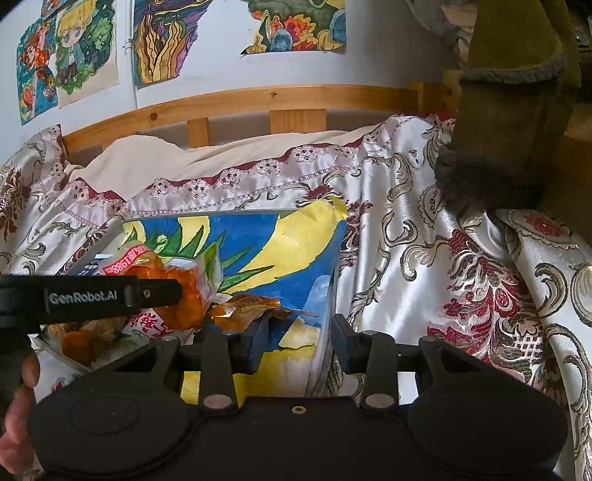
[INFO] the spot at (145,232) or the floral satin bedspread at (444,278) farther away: the spot at (145,232)
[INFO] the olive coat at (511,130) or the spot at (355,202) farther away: the spot at (355,202)
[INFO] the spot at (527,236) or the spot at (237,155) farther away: the spot at (237,155)
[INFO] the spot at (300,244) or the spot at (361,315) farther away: the spot at (300,244)
